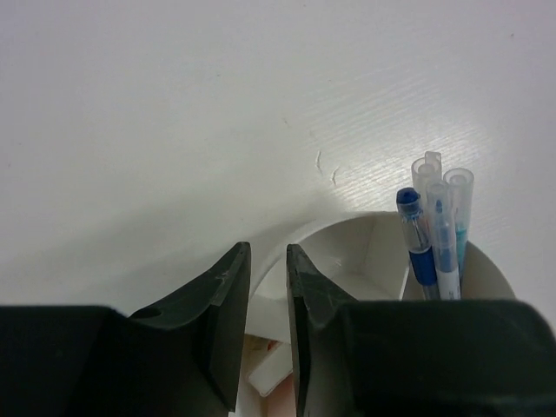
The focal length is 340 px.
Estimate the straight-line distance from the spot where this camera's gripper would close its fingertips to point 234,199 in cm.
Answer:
10.8

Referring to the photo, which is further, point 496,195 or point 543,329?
point 496,195

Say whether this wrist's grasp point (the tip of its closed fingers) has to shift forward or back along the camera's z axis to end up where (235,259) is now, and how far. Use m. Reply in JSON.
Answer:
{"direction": "back", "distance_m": 0.027}

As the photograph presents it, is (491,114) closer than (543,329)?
No

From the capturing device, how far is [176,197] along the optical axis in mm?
250

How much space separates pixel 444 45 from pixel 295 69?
0.113m

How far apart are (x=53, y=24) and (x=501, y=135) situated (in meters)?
0.344

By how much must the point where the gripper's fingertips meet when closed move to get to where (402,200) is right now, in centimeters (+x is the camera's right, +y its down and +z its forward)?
(5.5, -2.2, -1.3)

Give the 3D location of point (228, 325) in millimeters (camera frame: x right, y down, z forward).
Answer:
(-15, 34, 101)

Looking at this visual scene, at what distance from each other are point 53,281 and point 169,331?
252 mm

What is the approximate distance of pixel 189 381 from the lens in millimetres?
63

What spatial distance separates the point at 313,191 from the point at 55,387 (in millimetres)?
228

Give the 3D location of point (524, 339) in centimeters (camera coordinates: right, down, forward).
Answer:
(2.3, 1.2, 3.2)

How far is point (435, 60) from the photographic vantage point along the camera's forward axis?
0.252 metres

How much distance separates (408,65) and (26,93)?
11.20 inches

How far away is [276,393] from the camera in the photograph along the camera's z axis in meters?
0.167

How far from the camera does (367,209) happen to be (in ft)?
0.829

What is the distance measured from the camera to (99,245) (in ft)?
0.818

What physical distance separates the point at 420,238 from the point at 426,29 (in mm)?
192

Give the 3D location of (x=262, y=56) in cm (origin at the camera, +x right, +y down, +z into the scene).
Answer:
(-1.3, -11.6, 25.0)

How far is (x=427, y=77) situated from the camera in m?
0.252

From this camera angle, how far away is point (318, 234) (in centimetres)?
23.3

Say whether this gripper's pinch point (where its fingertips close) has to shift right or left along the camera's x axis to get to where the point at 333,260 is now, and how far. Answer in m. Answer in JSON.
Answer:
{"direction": "right", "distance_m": 0.043}

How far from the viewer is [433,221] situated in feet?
0.443
